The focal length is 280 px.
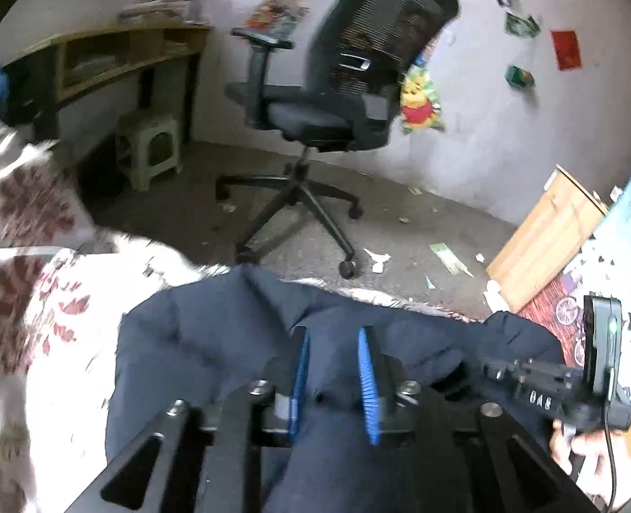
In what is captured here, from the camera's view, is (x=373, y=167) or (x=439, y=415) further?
(x=373, y=167)

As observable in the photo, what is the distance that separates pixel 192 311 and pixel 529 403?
273 millimetres

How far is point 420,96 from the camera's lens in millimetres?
1314

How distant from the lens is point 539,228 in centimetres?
97.4

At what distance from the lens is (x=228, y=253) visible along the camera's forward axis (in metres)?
0.915

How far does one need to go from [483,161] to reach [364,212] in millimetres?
1075

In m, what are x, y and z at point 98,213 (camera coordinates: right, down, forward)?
(-0.883, -0.178, 0.847)

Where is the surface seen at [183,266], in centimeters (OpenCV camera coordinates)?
(-17.1, 1.2, 32.4)

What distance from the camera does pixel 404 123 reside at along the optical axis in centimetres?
144.3

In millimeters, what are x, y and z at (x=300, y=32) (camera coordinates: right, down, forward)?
(-98, -1145, 1061)

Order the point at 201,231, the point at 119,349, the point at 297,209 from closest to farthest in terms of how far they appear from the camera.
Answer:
the point at 119,349, the point at 201,231, the point at 297,209

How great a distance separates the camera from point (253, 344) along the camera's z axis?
0.199 meters

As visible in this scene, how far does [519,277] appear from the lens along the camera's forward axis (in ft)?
3.528

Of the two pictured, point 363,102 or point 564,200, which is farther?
point 564,200

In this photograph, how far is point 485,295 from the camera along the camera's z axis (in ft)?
3.755

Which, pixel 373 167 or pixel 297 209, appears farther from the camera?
pixel 373 167

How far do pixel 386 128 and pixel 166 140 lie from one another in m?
0.955

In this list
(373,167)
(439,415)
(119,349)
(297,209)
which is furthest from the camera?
(373,167)

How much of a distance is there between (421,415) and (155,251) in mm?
425

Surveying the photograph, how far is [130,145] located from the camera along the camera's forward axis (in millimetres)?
905

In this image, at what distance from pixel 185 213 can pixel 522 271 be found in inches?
60.77

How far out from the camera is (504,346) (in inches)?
9.97

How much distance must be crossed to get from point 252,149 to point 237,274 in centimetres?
146.3
